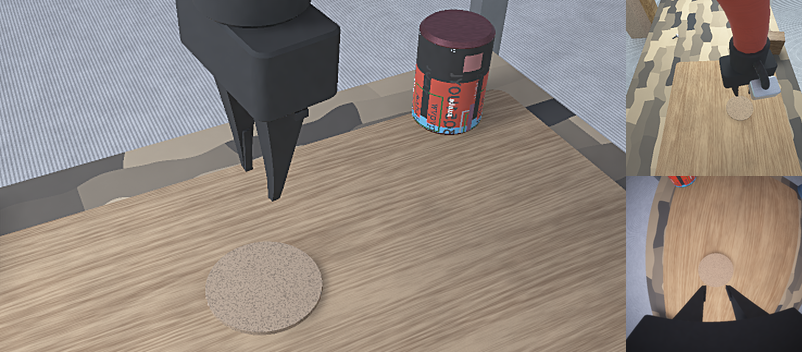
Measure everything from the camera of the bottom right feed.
**Is the camera more than 6.9 inches away from the coaster @ column 715, row 270?**
yes

**Estimate the real-world distance between the surface at column 674, row 249 and the coaster @ column 715, row 270.**
around 5.1 inches

**Compute the depth of the surface at column 681, row 290 in camera coordinates.**
around 10.9 inches

**From this vantage point, how far off is the surface at column 674, row 249?**
around 9.8 inches

**Where along the depth axis is the surface at column 652, row 306, counting from the camera?**
around 11.8 inches

**What distance separates the surface at column 639, row 245 from the camera?**
around 42.8 inches

